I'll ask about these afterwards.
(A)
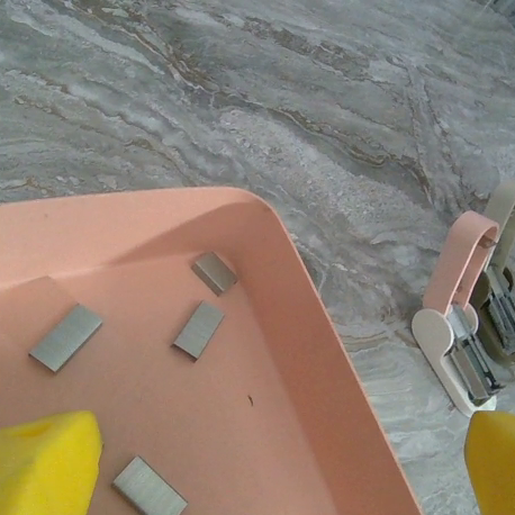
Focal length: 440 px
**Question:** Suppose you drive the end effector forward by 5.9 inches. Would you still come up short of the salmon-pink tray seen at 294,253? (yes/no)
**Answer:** no

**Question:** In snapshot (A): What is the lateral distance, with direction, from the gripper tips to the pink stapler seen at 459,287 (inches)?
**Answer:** right by 3.9 inches

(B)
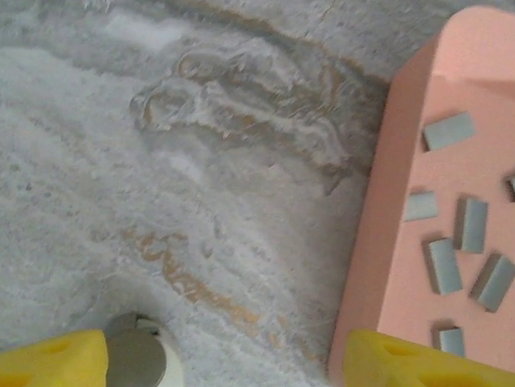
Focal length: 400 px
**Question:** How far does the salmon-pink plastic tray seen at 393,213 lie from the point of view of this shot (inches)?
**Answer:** 6.1 inches

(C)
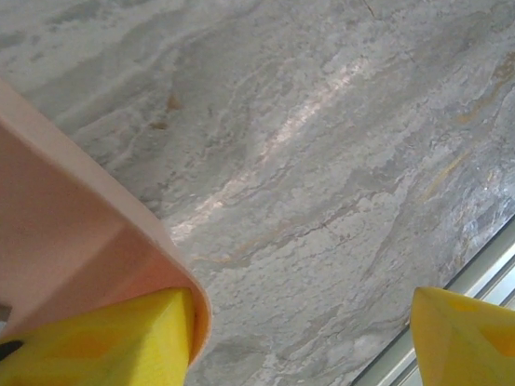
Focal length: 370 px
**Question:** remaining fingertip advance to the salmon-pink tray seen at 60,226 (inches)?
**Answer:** 0.5 inches

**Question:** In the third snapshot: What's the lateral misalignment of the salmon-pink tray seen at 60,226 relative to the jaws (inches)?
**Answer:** left by 2.6 inches

